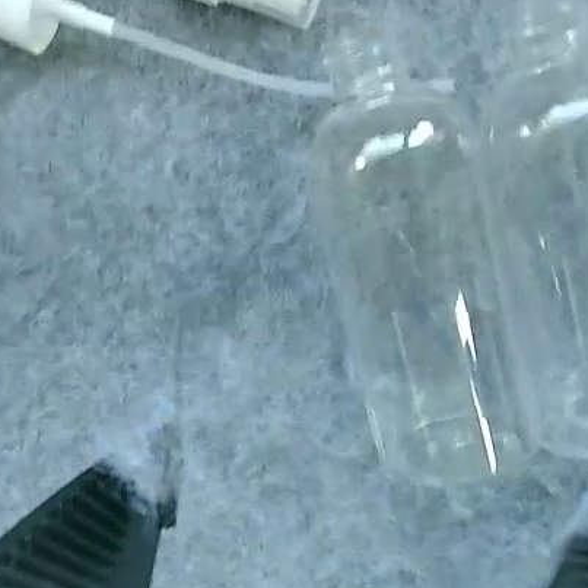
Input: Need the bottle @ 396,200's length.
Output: around 13.0 centimeters
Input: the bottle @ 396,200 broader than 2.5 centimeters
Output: yes
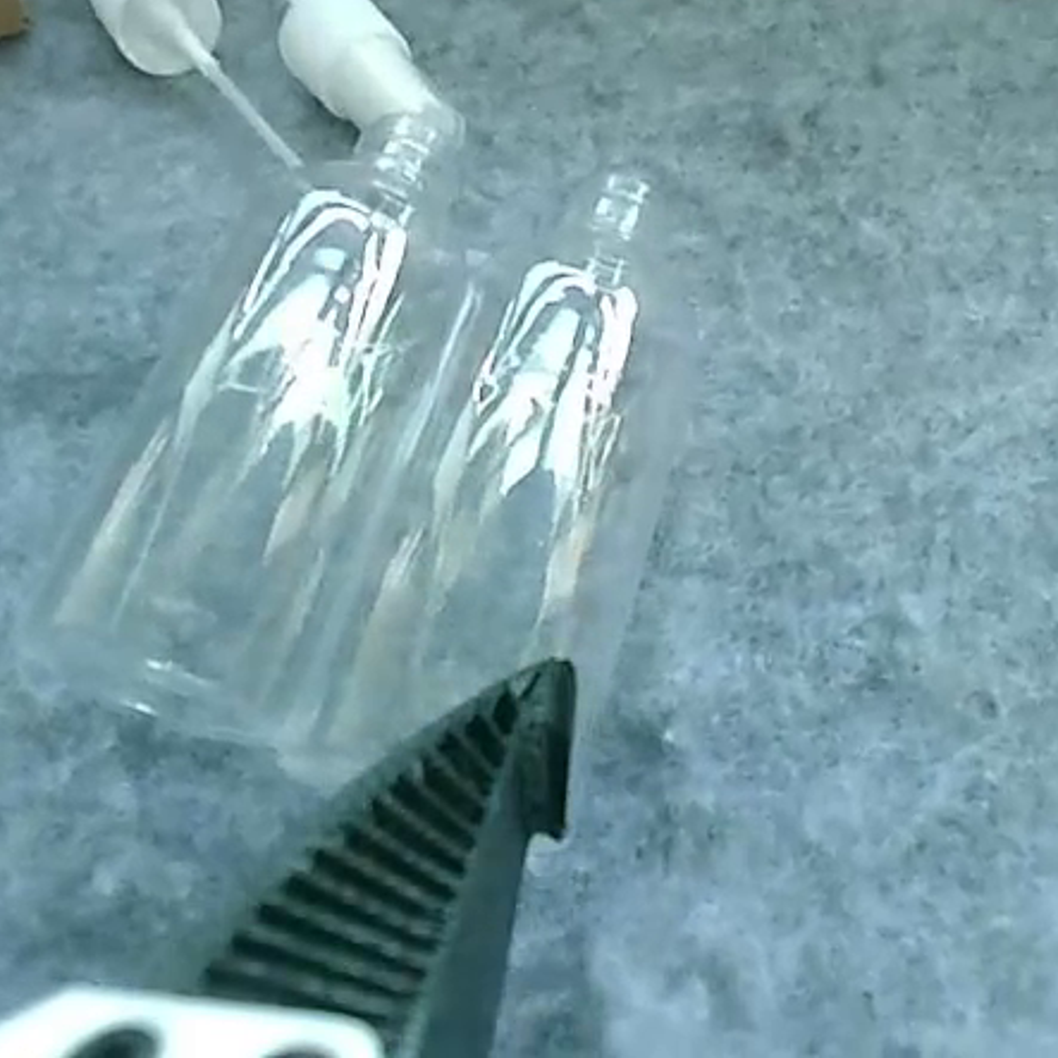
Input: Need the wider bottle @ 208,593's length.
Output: around 11.9 centimeters
